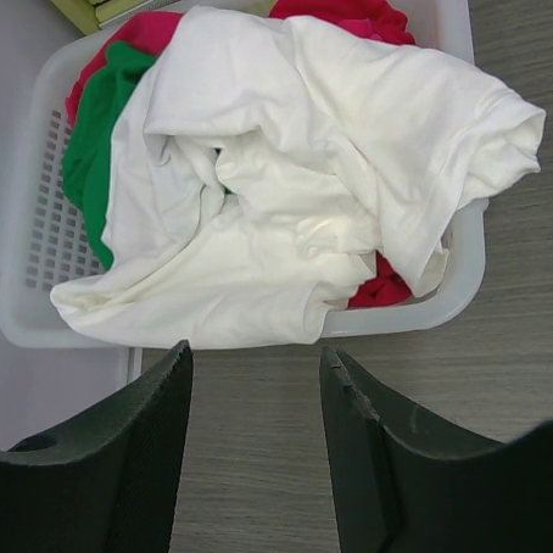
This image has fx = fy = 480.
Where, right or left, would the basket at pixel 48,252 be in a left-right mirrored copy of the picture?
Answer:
right
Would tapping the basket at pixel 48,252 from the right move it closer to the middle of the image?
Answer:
no
